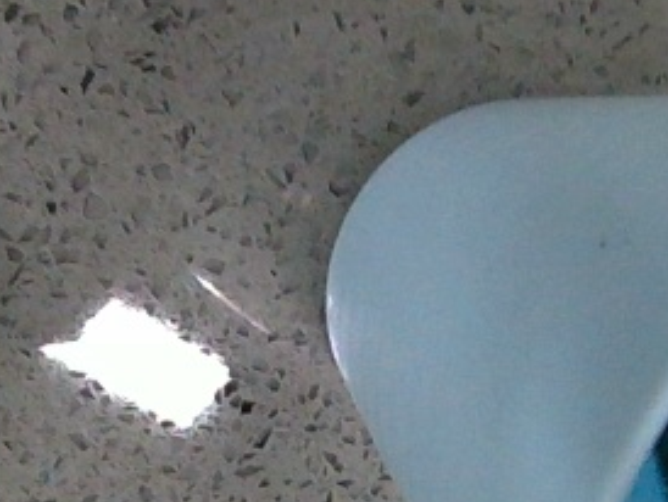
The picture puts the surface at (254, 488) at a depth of 15.3 cm.
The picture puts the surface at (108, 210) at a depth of 13.4 cm.
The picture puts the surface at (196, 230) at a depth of 14.0 cm.
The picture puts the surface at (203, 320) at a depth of 14.3 cm.
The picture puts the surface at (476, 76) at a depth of 14.9 cm.
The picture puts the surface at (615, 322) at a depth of 7.6 cm.
